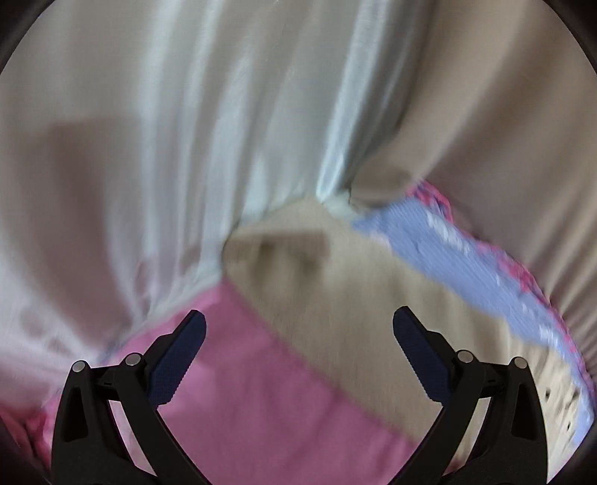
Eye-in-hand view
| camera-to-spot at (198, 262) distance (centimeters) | 17.4 |
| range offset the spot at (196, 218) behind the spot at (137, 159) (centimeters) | 5.4 |
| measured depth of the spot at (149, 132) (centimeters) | 9.2 |
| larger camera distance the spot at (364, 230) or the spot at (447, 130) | spot at (364, 230) |
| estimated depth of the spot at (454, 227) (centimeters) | 27.2 |
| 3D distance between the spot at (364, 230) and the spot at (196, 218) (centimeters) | 17.1 |
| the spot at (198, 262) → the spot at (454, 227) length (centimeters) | 31.9 |
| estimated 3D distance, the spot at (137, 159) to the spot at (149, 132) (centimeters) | 1.6 |
